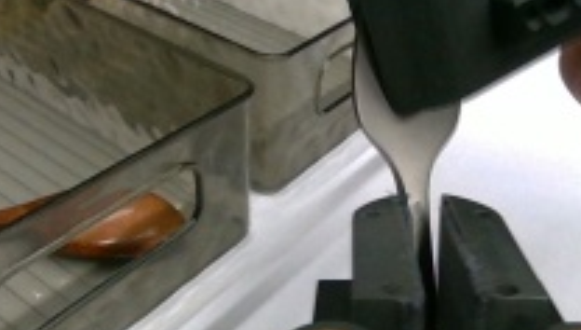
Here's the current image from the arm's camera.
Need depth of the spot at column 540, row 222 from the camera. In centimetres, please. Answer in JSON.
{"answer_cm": 30.0}
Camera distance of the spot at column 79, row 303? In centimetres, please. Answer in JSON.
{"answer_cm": 21.3}
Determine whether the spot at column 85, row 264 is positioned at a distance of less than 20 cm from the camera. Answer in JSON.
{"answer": false}
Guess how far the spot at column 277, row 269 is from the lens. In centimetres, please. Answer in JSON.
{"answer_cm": 26.8}
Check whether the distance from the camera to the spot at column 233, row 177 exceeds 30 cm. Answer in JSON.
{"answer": false}
